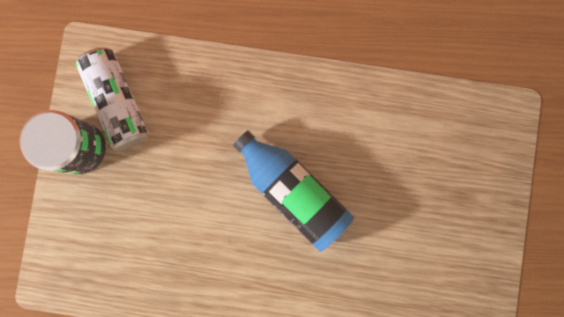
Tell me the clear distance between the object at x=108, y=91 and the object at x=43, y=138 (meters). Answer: 0.009 meters.
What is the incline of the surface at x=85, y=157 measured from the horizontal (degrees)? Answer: 90°.
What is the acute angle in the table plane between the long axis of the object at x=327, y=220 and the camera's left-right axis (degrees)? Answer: 45°.
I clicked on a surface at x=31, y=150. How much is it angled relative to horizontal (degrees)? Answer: 0°.
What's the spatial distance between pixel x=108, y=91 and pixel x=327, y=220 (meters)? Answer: 0.333 meters.
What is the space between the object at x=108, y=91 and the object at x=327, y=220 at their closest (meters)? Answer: 0.116 meters.
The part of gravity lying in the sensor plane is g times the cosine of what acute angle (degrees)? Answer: 86°.
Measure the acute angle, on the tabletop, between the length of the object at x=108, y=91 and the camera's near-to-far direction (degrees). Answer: 24°.
